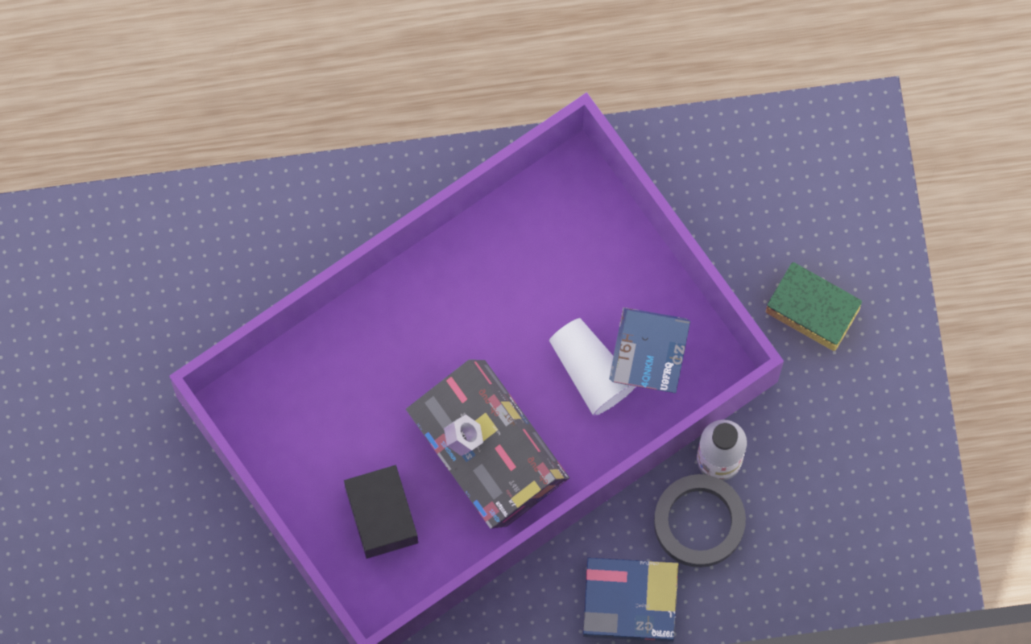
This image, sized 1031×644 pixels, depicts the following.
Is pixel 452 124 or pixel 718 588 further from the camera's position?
pixel 452 124

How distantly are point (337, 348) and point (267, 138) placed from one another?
3.048 feet

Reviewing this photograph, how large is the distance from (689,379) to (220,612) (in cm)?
62.5

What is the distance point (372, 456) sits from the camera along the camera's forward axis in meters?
5.471

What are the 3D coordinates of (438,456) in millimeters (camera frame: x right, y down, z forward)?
(-92, 161, 5472)

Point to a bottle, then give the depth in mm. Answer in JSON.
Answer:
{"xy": [722, 449], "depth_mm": 5344}

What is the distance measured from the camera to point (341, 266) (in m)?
5.402

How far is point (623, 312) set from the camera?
5.414m

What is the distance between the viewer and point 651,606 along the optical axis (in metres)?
5.415

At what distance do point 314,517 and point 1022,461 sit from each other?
1.245 metres

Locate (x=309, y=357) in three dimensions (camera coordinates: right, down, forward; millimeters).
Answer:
(-247, 42, 5498)

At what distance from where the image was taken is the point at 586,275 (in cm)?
552.1

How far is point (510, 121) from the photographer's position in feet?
20.933

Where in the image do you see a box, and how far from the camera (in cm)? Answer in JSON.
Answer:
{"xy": [381, 511], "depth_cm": 540.0}

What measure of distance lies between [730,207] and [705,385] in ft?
0.735

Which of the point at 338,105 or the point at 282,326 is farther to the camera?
the point at 338,105

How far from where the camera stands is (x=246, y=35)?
6.406 m

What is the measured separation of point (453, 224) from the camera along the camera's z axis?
553.4 cm
